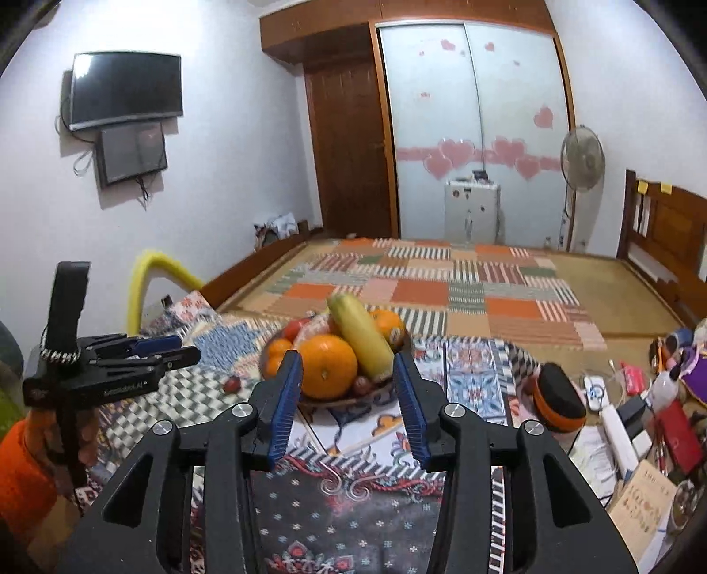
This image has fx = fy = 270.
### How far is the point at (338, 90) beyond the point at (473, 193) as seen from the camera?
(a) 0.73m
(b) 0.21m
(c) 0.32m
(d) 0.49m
(a) 0.73m

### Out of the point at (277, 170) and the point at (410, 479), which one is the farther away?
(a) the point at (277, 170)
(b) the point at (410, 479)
(a) the point at (277, 170)

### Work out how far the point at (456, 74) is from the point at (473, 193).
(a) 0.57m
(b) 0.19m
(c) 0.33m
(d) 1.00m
(d) 1.00m

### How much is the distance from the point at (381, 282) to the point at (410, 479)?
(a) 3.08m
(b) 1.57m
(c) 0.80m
(c) 0.80m

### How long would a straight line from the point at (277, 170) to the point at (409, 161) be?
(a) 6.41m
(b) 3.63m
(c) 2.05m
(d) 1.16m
(d) 1.16m

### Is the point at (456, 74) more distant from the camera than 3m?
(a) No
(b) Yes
(a) No

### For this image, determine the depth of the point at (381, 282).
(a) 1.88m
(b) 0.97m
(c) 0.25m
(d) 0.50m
(b) 0.97m

